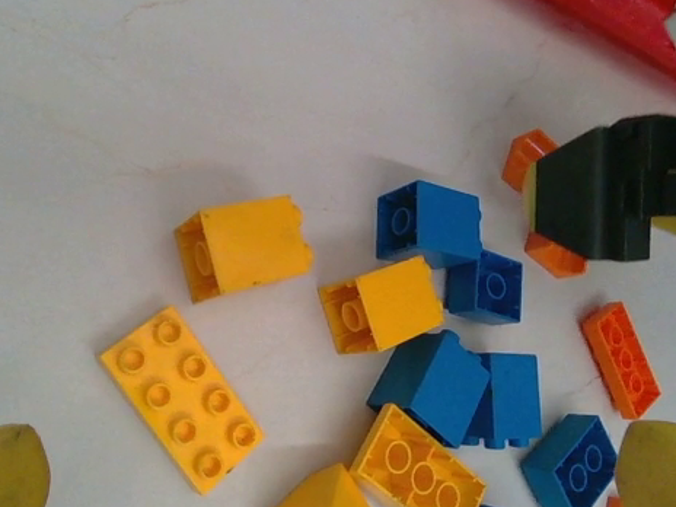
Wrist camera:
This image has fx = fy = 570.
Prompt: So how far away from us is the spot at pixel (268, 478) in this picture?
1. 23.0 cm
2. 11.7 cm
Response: 1

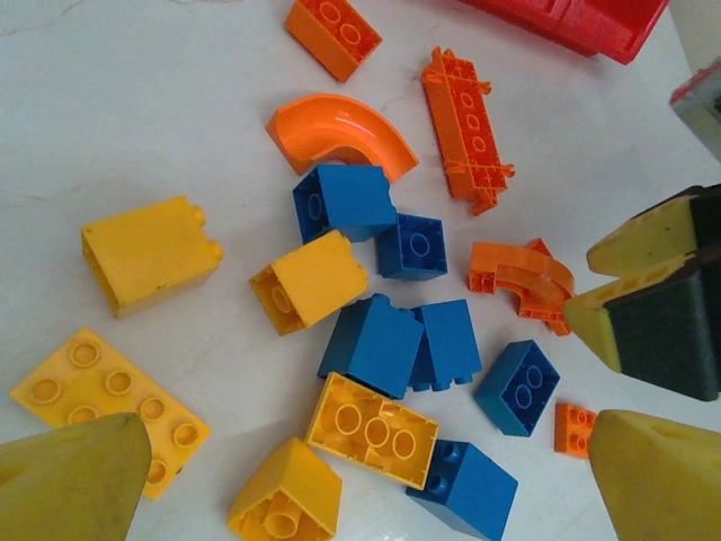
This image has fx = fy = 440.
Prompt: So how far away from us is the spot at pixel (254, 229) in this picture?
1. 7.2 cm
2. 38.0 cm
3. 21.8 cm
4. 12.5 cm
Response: 3

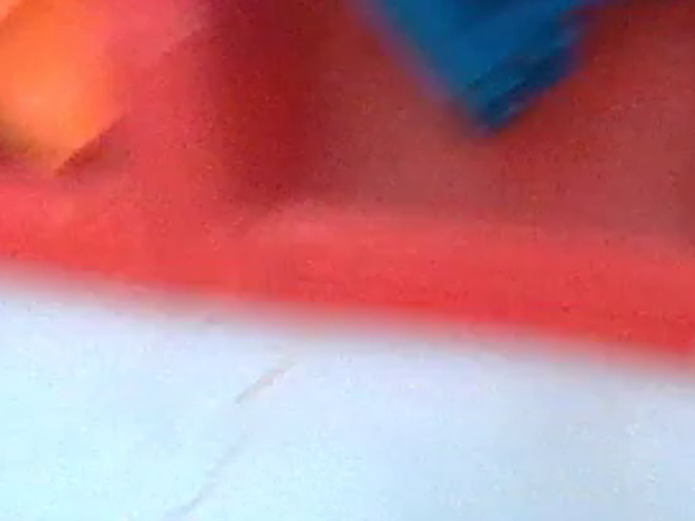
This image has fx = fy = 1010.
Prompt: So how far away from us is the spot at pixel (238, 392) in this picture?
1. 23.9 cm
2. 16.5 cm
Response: 1

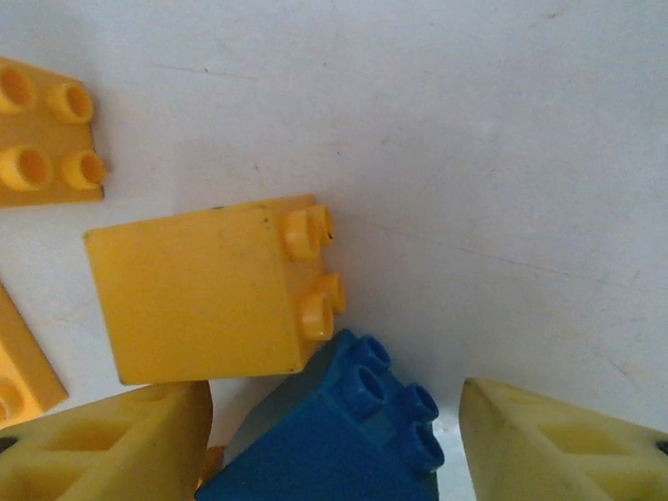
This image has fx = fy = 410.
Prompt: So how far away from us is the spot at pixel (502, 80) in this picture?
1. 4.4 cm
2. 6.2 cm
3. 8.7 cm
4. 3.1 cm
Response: 3

